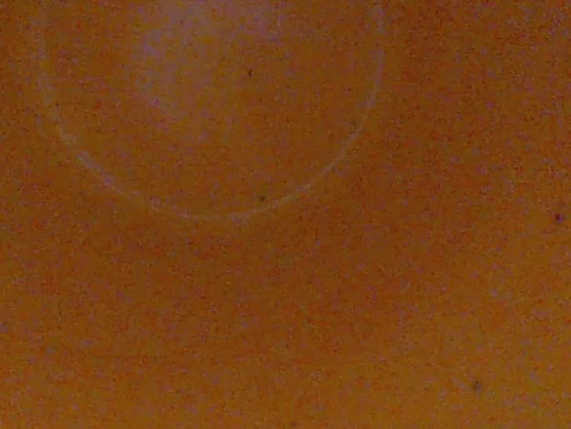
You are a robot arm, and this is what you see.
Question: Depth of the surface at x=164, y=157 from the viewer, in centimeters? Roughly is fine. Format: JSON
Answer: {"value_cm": 11}

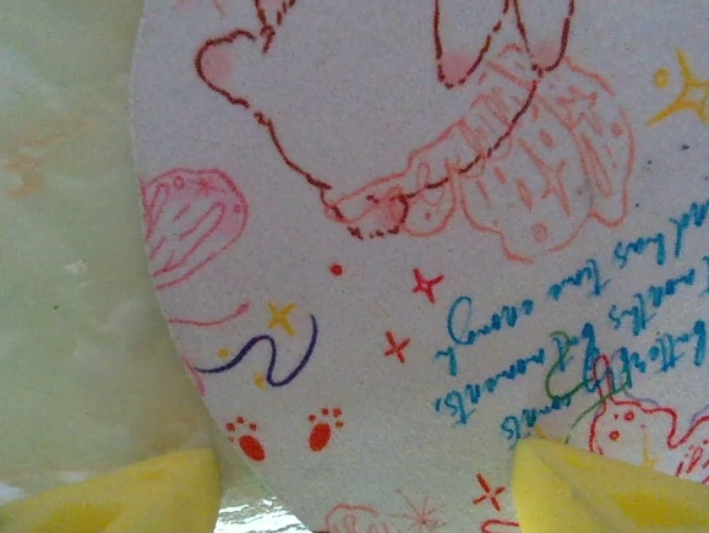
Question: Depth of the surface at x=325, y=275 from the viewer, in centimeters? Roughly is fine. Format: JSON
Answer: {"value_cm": 8}

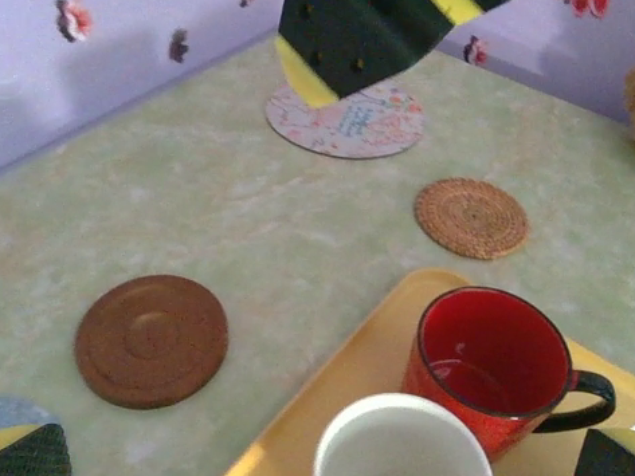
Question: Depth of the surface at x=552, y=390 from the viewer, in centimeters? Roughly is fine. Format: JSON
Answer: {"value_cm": 30}

